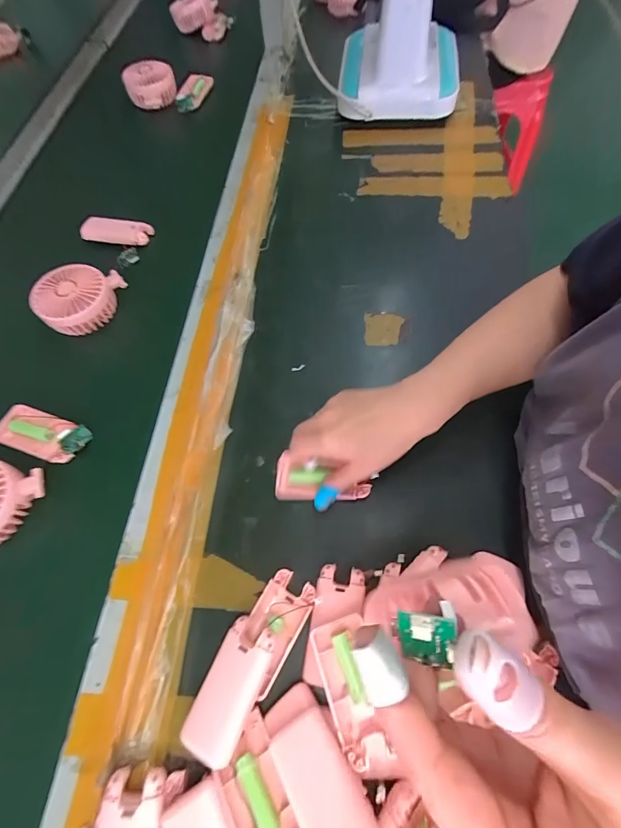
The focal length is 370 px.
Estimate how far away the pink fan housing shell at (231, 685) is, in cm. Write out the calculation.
Opposite edges: (266, 629), (203, 765)
True span ≈ 12.2 cm
Apparent span = √((266 − 203)² + (765 − 629)²) = 150 px
Depth = focal length × true span ÷ apparent span = 370 × 12.2 ÷ 150 = 30.1 cm
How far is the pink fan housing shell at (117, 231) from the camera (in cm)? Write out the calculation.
Opposite edges: (80, 226), (153, 235)
True span ≈ 10.7 cm
Apparent span = √((153 − 80)² + (235 − 226)²) = 74 px
Depth = focal length × true span ÷ apparent span = 370 × 10.7 ÷ 74 = 53.5 cm
